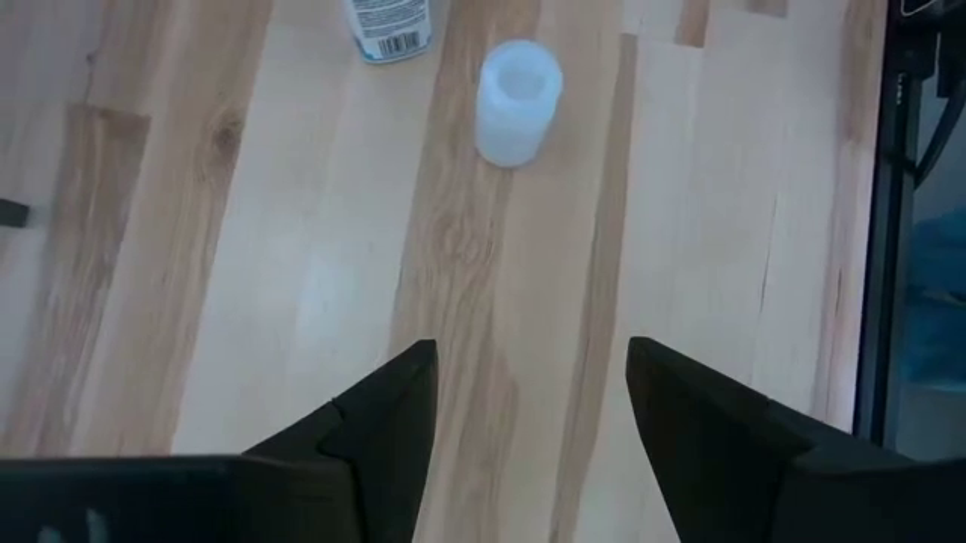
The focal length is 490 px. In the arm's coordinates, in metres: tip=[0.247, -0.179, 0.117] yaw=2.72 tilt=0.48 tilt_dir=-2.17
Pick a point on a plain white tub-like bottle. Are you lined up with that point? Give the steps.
Plain white tub-like bottle: pixel (521, 77)
Going straight down, the gripper lands at: (485, 349)
Gap right in the picture ≈ 0.009 m
Gap up in the picture ≈ 0.104 m
Picture right, in the arm's axes = (cos(yaw), sin(yaw)) = (cos(2.72), sin(2.72)) = (-0.912, 0.409)
Picture up, in the arm's axes = (-sin(yaw), cos(yaw)) = (-0.409, -0.912)
Move = gap right · picture right + gap up · picture up = 0.009 · (-0.912, 0.409) + 0.104 · (-0.409, -0.912) = (-0.051, -0.091) m
Goal = tip + move = (0.247, -0.179) + (-0.051, -0.091) = (0.196, -0.270) m
Distance to move = √((-0.051)² + (-0.091)²) = 0.104 m
Lined up (within 0.02 m)? 0.104 ≥ 0.02, so no
